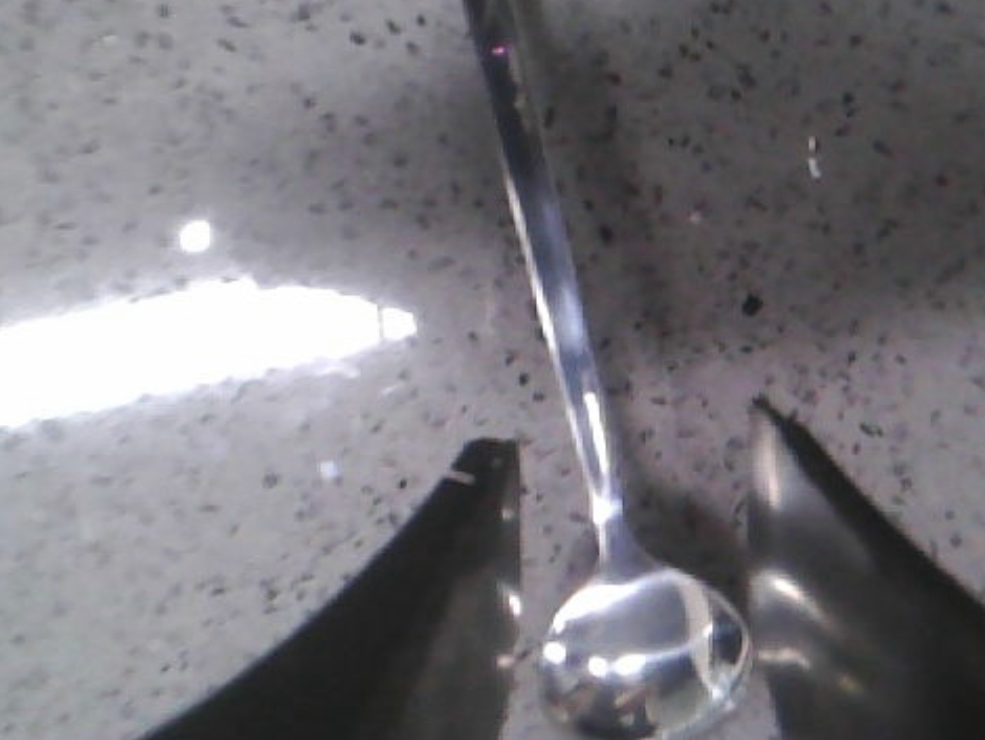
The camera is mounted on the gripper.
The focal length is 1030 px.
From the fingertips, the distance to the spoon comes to 7.9 cm.
